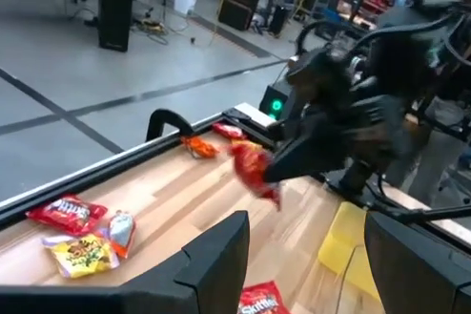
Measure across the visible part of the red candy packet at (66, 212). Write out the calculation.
Actual size ≈ 5.0 cm
Endpoints: (60, 229), (73, 195)
Apparent size = √((73 - 60)² + (229 - 195)²) = 36 px
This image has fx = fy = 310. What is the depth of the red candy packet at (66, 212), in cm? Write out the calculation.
Distance = focal length × actual size / apparent size = 310 × 5.0 / 36 = 43.1 cm
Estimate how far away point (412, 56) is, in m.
0.301
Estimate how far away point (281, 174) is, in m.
0.291
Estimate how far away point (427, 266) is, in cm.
6.9
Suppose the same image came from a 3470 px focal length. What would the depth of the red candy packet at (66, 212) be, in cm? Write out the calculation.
Distance = focal length × actual size / apparent size = 3470 × 5.0 / 36 = 481.9 cm
